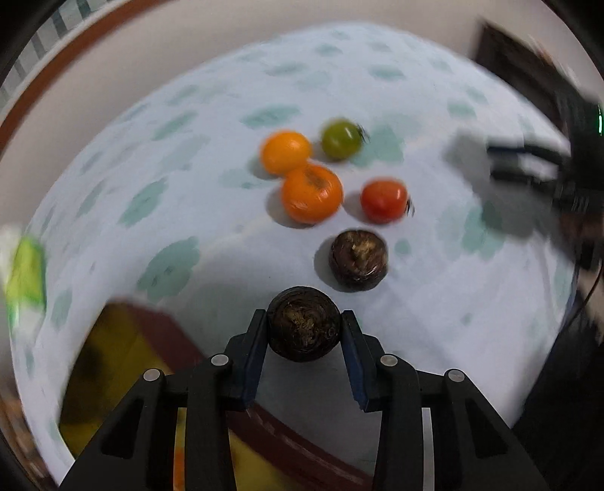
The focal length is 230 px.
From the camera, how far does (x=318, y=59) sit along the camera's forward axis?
0.932ft

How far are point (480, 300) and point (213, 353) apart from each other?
0.194 meters

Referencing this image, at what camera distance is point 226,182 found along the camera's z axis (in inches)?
7.43

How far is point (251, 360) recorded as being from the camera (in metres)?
0.078

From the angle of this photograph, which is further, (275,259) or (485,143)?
(485,143)

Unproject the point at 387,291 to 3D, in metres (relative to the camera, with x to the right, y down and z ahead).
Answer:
(0.055, 0.023, 0.144)

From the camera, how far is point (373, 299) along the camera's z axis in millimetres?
143

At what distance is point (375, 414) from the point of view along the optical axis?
0.115m

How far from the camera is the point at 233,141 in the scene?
0.688ft

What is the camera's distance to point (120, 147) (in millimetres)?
247

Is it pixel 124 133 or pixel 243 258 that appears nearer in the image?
pixel 243 258

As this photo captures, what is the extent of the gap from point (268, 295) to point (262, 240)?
0.041 meters

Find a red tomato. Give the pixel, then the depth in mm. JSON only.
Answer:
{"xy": [384, 201], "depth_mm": 140}

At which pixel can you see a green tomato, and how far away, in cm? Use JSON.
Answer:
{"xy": [340, 137], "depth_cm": 16.1}

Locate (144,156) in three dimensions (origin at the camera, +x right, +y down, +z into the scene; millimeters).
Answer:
(-200, -125, 224)

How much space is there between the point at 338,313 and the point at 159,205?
0.618 feet

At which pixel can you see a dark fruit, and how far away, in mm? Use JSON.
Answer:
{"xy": [304, 328], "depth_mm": 102}

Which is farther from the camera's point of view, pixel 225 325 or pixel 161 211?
pixel 161 211

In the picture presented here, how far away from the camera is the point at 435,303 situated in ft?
0.450

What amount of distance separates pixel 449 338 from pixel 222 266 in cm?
16.6
